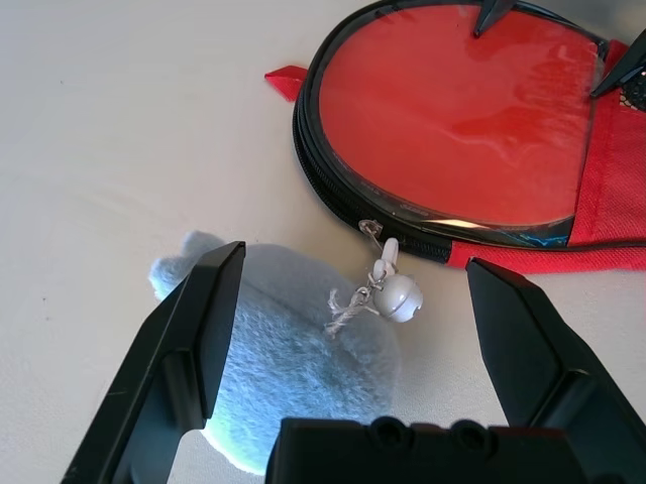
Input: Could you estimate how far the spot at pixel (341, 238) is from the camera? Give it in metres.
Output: Somewhere near 0.200 m.
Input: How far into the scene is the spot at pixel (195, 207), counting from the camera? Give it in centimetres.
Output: Approximately 21.3 cm.
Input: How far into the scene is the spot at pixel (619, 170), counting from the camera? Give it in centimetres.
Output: About 20.3 cm.
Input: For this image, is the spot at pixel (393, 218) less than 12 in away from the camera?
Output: yes
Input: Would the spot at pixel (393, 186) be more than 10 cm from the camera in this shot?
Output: yes
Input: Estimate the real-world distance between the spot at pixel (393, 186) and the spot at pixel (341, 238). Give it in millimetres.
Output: 39 mm
